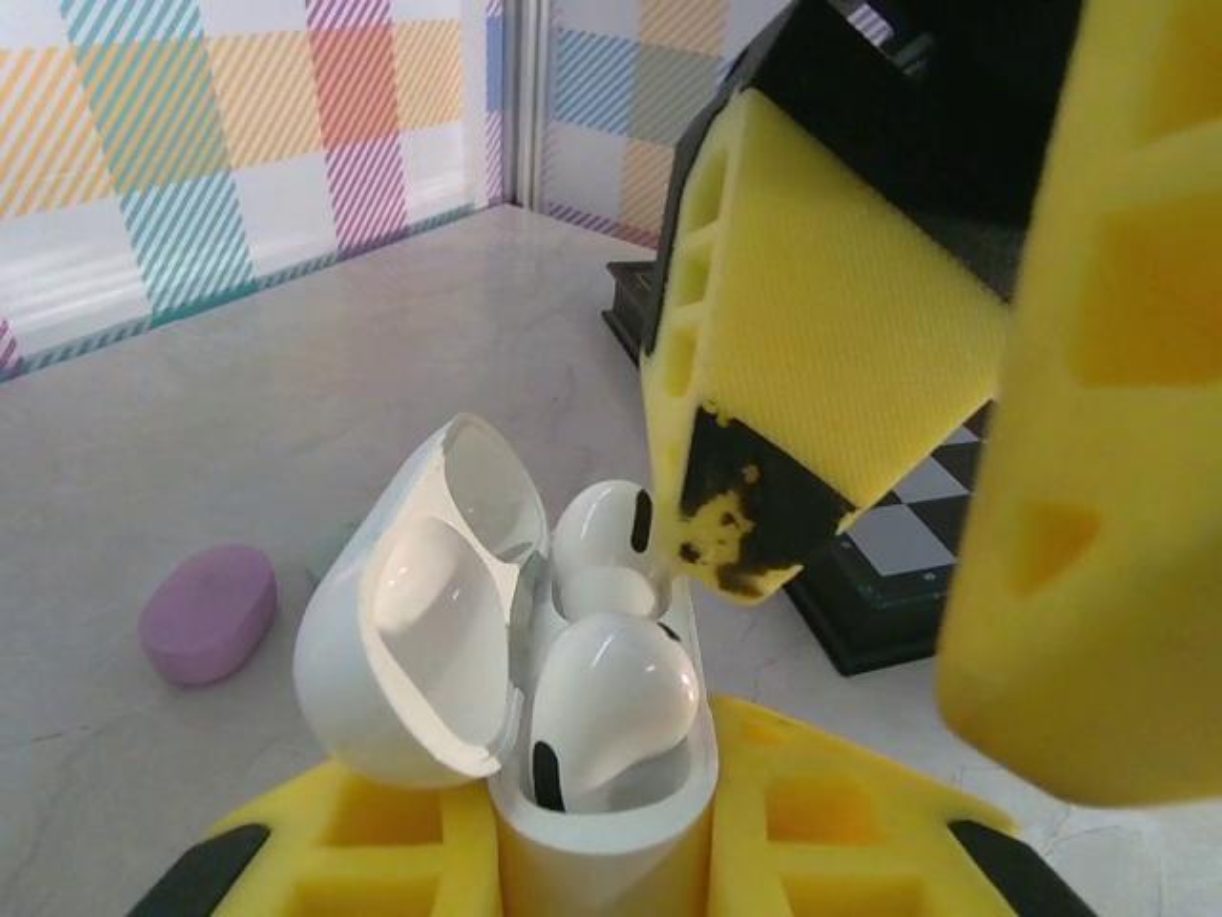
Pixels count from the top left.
Q: Width of the earbud located at [617, 692] please. Tell me briefly.
A: About 1.4 centimeters across.
Q: How far is the white charging case from where the picture was taken? Tell me briefly.
A: I'd estimate 6.9 centimeters.
